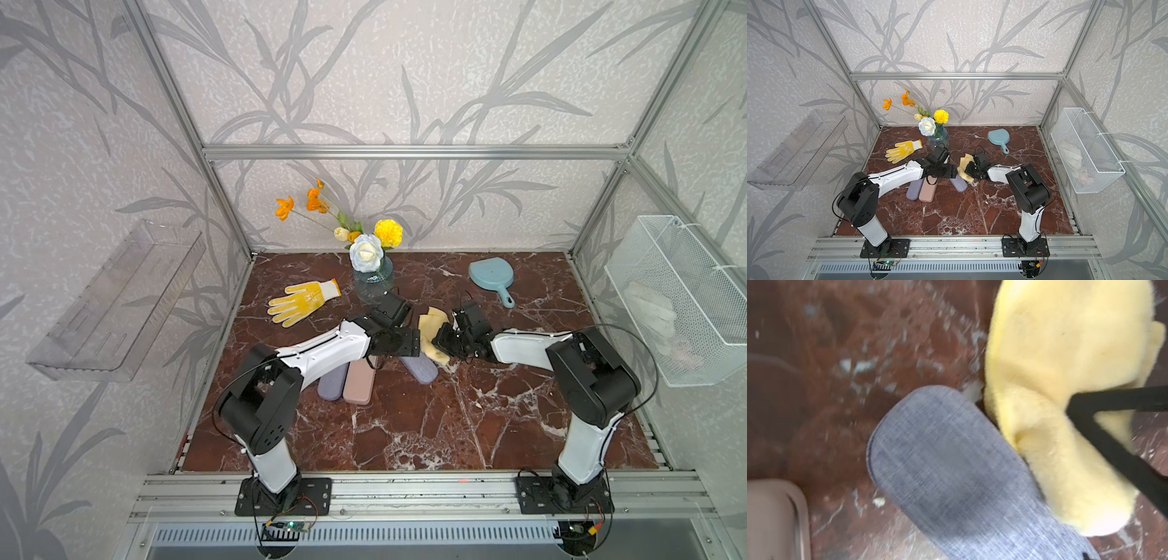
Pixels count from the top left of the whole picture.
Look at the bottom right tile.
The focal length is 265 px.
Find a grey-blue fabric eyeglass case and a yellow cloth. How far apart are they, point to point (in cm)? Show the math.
Grey-blue fabric eyeglass case: at (964, 497), depth ≈ 13.4 cm
Yellow cloth: at (1070, 334), depth ≈ 14.7 cm
Difference in the image plane ≈ 10.0 cm
Depth difference = 14.7 - 13.4 = 1.3 cm
Distance = √(difference in the image plane² + depth difference²) = √(10.0² + 1.3²) = 10.1 cm
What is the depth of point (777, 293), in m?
0.136
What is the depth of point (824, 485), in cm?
14.4
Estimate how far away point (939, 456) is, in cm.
13.3
